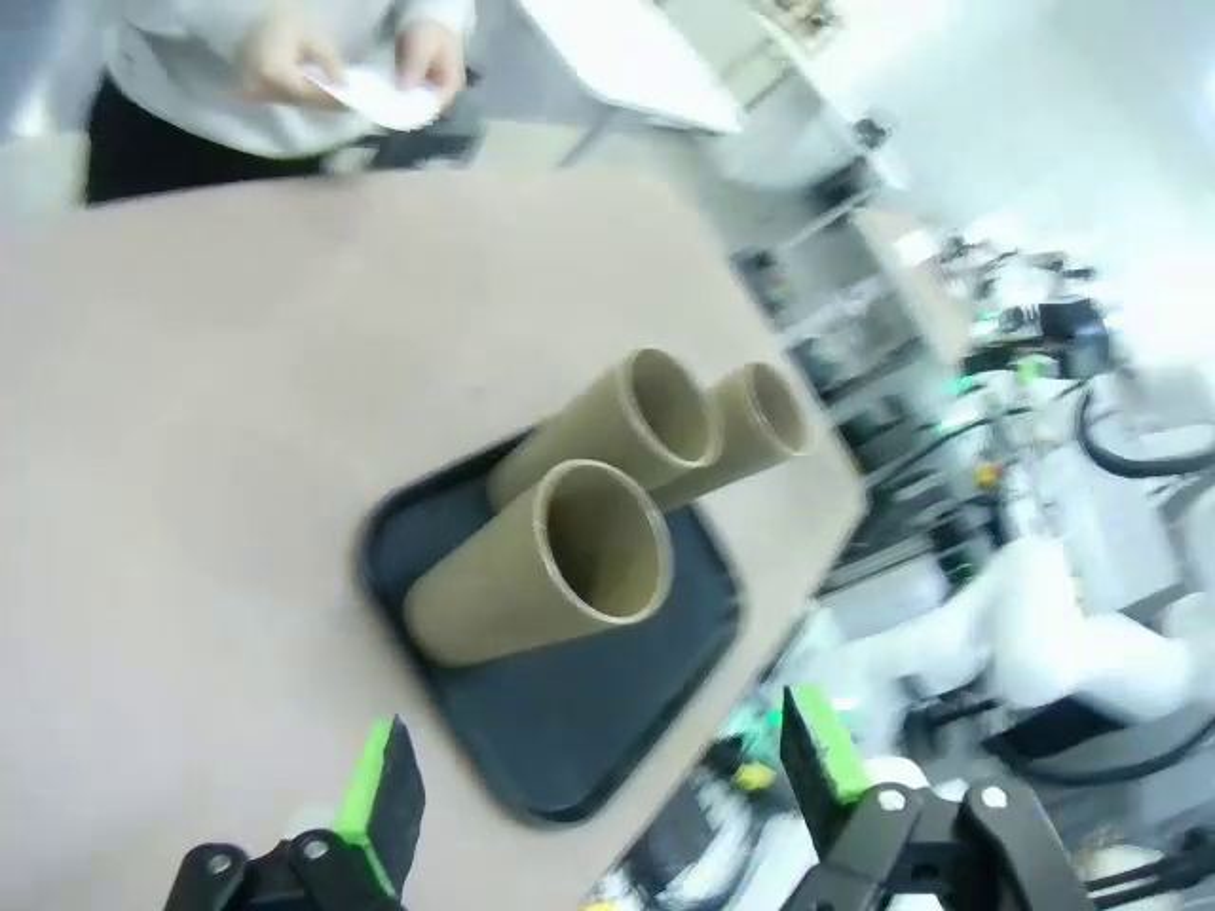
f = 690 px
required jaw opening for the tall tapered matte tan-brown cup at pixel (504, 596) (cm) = 7.5
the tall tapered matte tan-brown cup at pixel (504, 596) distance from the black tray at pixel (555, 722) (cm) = 17.1
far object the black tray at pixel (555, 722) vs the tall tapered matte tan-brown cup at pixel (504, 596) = black tray
